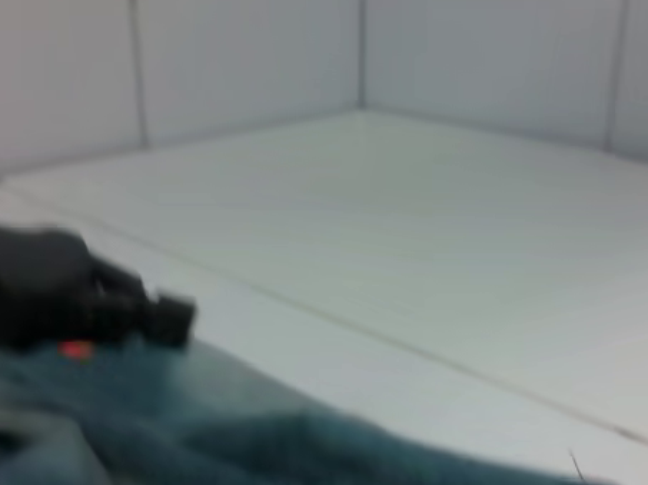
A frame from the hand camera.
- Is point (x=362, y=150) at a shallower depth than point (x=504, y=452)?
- No
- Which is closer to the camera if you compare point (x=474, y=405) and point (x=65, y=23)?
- Point (x=474, y=405)
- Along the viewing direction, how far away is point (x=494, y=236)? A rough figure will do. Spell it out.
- Seventy-three centimetres
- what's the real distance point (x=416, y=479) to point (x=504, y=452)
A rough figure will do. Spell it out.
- Eight centimetres
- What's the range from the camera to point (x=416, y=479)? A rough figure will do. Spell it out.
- Thirty-six centimetres
